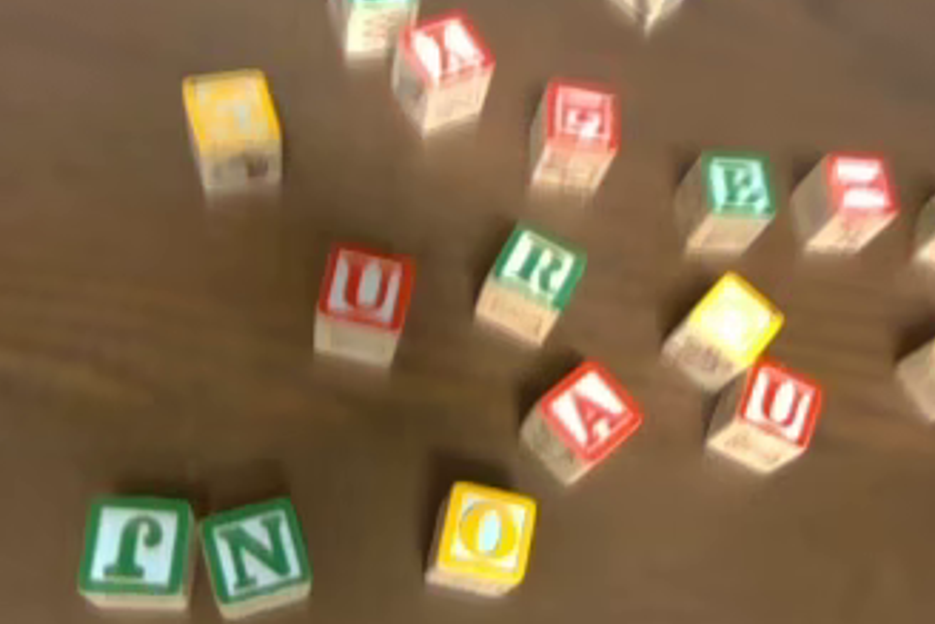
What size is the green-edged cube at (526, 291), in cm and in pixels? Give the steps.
Real size ≈ 3.8 cm
Edge pixels: (507, 330), (551, 241)
Size in pixels = √((551 - 507)² + (330 - 241)²) = 99 px
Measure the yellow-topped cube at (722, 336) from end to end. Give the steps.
Real size ≈ 4.1 cm
Edge pixels: (690, 375), (758, 294)
Size in pixels = √((758 - 690)² + (375 - 294)²) = 106 px
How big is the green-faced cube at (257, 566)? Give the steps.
Real size ≈ 3.2 cm
Edge pixels: (243, 509), (269, 609)
Size in pixels = √((269 - 243)² + (609 - 509)²) = 103 px
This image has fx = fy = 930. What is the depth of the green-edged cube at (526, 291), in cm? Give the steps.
Depth = focal length · real size / size in pixels = 930 · 3.8 / 99 = 35.7 cm
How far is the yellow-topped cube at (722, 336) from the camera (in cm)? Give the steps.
Depth = focal length · real size / size in pixels = 930 · 4.1 / 106 = 36.0 cm
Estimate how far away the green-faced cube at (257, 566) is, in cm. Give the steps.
Depth = focal length · real size / size in pixels = 930 · 3.2 / 103 = 28.9 cm
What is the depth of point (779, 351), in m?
0.398
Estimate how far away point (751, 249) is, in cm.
41.3
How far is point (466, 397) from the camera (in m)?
0.357
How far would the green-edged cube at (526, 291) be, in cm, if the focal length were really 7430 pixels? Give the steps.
Depth = focal length · real size / size in pixels = 7430 · 3.8 / 99 = 285.2 cm
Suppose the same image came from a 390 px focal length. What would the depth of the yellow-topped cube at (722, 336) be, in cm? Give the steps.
Depth = focal length · real size / size in pixels = 390 · 4.1 / 106 = 15.1 cm
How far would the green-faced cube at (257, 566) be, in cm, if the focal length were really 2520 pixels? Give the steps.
Depth = focal length · real size / size in pixels = 2520 · 3.2 / 103 = 78.3 cm
